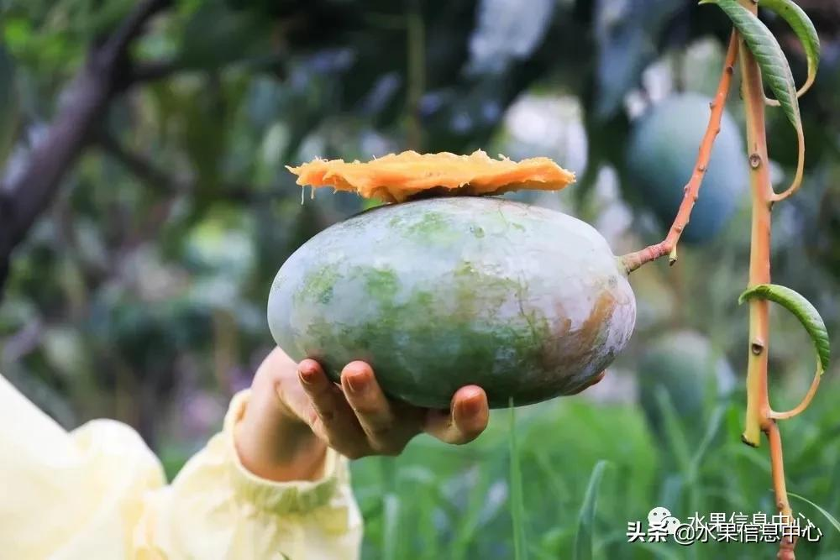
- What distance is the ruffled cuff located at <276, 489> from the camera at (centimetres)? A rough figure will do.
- 81 centimetres.
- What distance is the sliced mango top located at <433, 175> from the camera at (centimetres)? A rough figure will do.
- 66 centimetres.
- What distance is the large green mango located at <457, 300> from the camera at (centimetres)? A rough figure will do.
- 62 centimetres.
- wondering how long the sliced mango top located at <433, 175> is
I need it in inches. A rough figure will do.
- 5 inches.
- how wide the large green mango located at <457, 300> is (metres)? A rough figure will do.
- 0.09 metres.
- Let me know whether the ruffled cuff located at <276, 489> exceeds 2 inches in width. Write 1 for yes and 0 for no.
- 1
